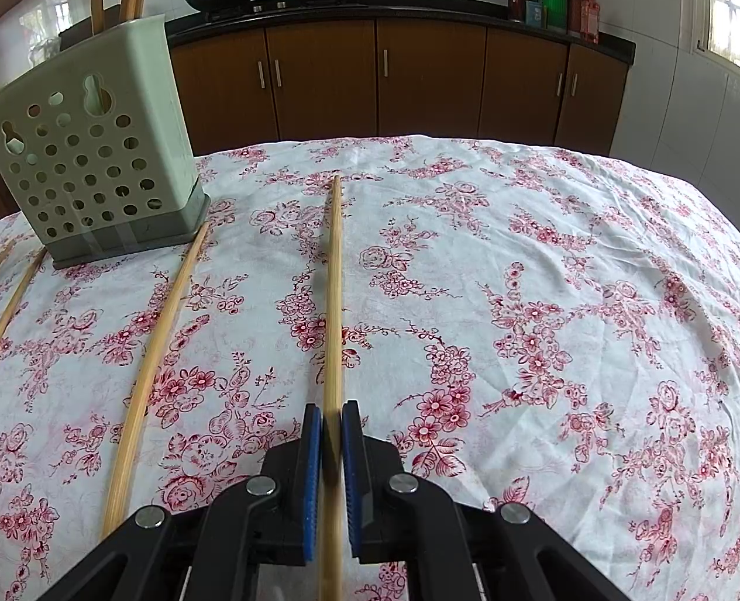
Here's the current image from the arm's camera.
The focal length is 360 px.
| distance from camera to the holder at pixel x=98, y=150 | 5.9 inches |
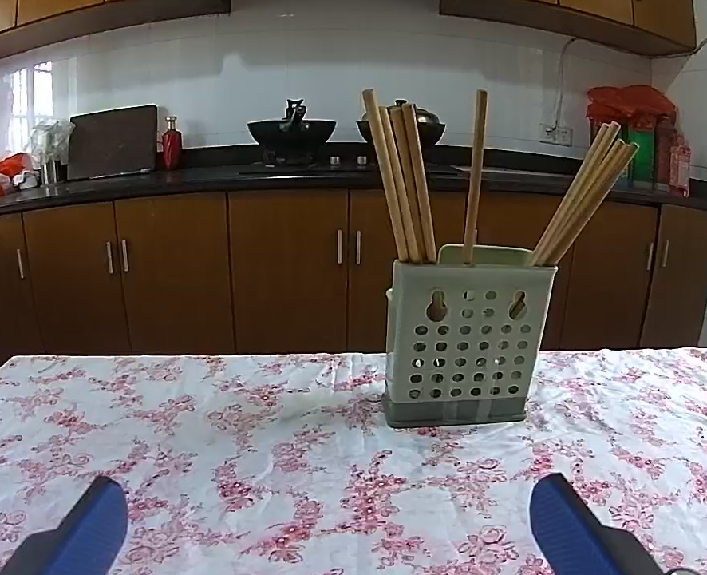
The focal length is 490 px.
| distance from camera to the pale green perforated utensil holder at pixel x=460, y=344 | 15.7 inches |
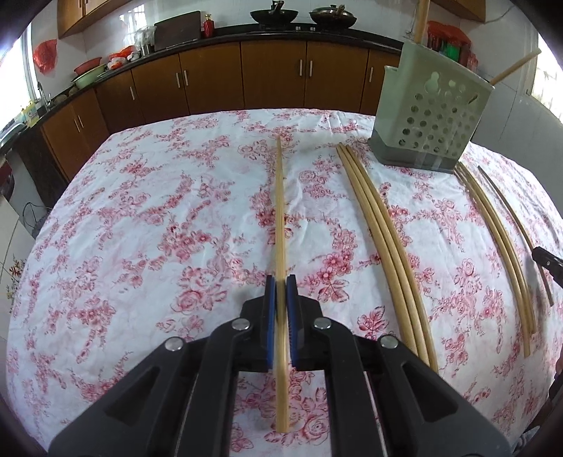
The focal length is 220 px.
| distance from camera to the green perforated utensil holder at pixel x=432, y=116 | 6.5 inches |
